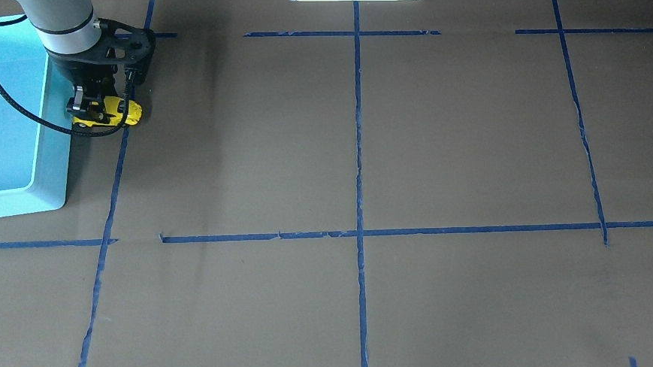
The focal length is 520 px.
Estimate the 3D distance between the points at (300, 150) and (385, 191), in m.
0.164
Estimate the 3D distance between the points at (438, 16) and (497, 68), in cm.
15.9
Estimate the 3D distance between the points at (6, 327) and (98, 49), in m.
0.426
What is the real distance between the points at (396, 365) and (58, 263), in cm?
53.4
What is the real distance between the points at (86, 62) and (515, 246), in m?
0.683
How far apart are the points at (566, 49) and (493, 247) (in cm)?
43.4
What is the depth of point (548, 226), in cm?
85.2
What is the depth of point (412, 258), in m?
0.818
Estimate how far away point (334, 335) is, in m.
0.770
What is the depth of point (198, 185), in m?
0.854
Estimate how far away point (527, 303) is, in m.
0.800
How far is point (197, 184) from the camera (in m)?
0.855
